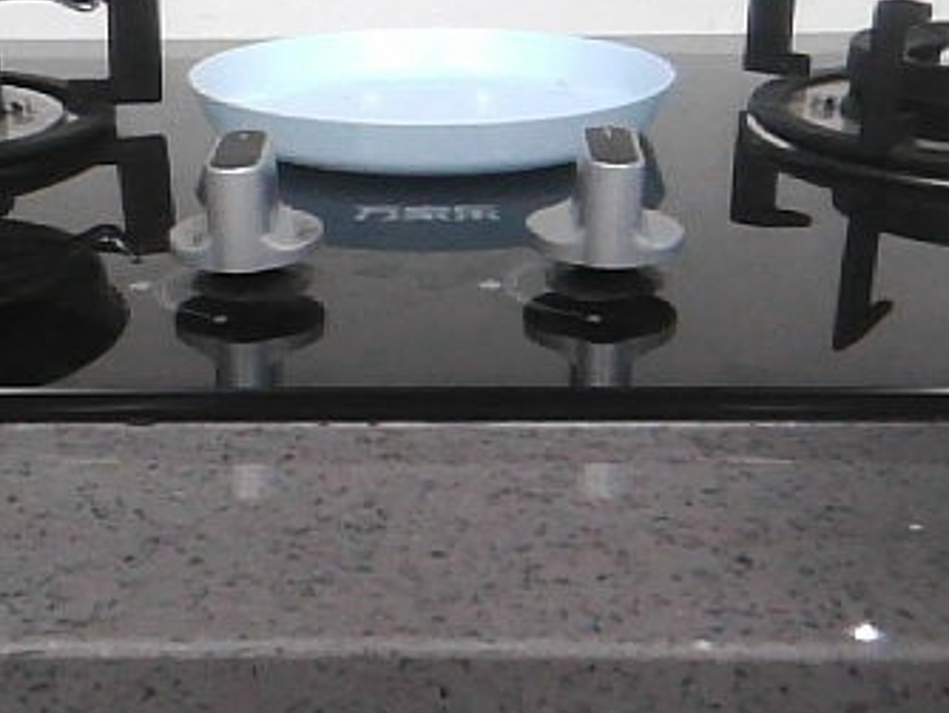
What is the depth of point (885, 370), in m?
0.86
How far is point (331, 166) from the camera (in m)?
0.47
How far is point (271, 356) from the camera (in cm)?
36.5
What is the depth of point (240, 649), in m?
0.23
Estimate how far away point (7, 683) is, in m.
0.24
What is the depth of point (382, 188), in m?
0.47
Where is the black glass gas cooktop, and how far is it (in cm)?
(424, 299), 84.8 cm
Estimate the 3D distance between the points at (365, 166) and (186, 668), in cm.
26.2
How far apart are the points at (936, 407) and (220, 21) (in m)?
0.57
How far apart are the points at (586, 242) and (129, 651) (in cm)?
17.0
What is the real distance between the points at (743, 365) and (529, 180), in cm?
42.0
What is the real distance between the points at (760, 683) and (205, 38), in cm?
63.4
